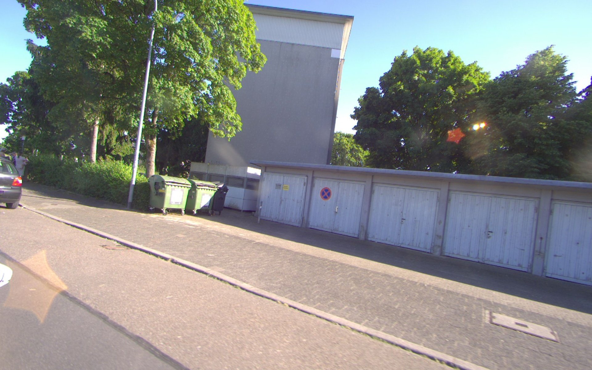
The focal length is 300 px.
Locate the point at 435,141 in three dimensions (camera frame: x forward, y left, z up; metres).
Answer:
(23.43, -10.65, 3.86)

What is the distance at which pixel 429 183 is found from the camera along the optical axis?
11.2 metres

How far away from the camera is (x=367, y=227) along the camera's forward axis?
12411 millimetres

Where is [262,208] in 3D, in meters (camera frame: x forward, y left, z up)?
(15.26, 1.73, -0.74)

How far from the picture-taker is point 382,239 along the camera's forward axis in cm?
1211

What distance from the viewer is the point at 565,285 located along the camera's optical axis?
837 cm

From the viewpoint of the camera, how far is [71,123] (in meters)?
15.5

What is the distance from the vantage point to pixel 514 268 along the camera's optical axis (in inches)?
381

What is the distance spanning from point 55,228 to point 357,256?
25.2ft

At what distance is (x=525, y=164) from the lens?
639 inches

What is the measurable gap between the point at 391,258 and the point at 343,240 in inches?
104

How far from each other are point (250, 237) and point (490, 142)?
1715cm

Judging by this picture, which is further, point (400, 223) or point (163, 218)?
point (400, 223)

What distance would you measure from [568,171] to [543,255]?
11029 millimetres

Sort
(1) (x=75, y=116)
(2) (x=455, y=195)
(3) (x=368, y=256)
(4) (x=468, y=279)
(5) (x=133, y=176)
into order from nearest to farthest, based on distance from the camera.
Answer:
(4) (x=468, y=279) < (3) (x=368, y=256) < (2) (x=455, y=195) < (5) (x=133, y=176) < (1) (x=75, y=116)

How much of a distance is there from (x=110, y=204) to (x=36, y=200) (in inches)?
93.7

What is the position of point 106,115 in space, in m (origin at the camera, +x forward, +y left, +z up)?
(19.95, 12.50, 4.92)

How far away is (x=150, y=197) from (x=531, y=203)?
13188 mm

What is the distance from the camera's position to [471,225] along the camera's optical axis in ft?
34.3

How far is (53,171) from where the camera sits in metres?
15.5

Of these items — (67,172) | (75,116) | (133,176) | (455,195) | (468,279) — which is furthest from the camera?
(75,116)

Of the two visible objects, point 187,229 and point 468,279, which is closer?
point 468,279

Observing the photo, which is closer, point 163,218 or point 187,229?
point 187,229
